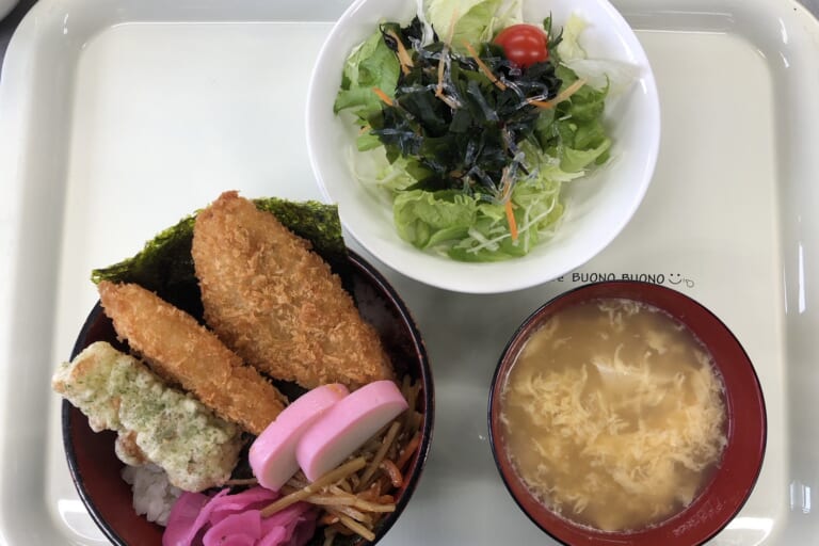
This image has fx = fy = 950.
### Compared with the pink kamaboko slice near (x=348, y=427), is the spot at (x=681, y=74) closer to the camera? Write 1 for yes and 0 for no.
0

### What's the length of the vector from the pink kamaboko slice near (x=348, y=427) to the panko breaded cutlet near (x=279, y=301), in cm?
Roughly 5.9 cm.

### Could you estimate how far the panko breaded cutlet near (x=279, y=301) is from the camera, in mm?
Roughly 384 mm.

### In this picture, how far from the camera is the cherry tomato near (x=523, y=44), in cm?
Roughly 41.0 cm.

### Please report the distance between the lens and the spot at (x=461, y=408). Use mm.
Roughly 424 mm.

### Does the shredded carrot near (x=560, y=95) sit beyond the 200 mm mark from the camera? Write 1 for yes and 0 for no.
1

